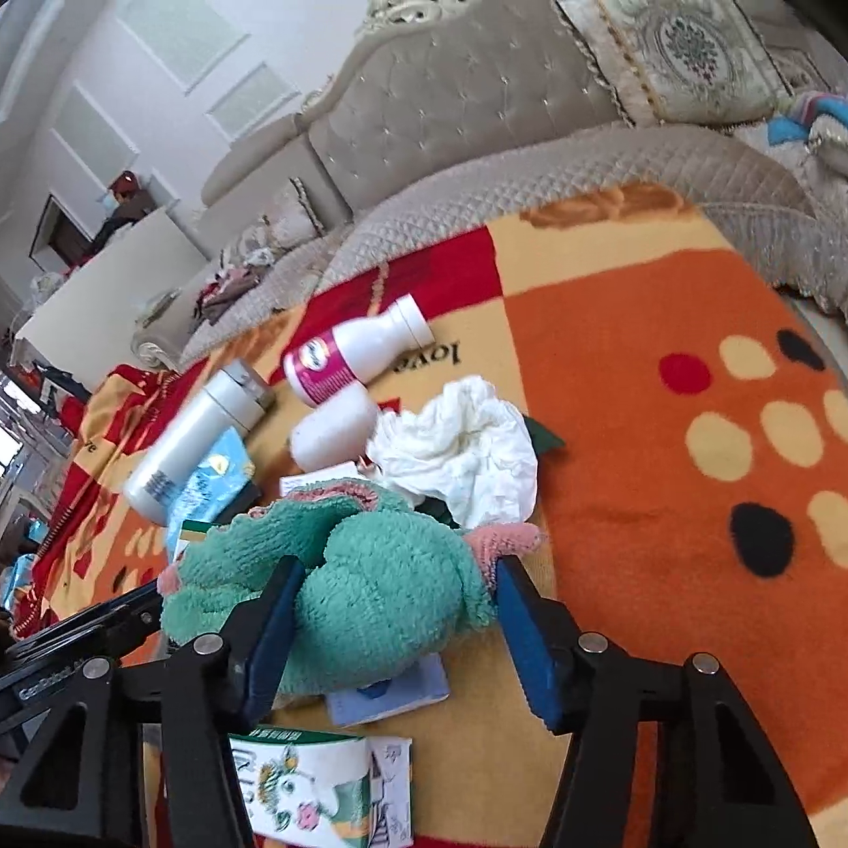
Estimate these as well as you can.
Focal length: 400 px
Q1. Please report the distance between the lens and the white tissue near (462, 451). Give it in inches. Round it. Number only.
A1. 6

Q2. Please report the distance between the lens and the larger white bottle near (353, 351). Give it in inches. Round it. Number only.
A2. 11

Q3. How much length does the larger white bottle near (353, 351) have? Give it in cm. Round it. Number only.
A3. 11

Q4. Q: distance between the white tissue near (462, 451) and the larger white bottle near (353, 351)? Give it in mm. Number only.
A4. 148

